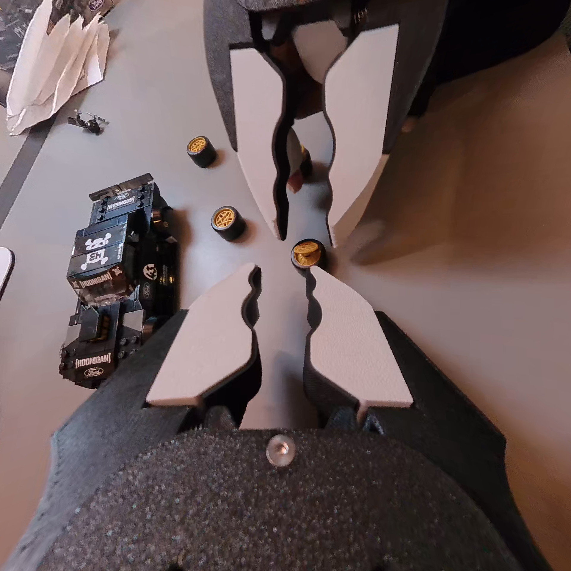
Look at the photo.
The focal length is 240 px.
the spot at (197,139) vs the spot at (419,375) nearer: the spot at (419,375)
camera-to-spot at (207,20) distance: 10.5 centimeters
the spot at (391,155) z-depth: 18.2 centimeters
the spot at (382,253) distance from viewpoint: 16.0 centimeters
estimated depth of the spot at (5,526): 16.4 centimeters
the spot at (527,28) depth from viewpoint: 17.1 centimeters
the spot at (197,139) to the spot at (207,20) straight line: 13.2 centimeters
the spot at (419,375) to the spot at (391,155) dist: 17.4 centimeters
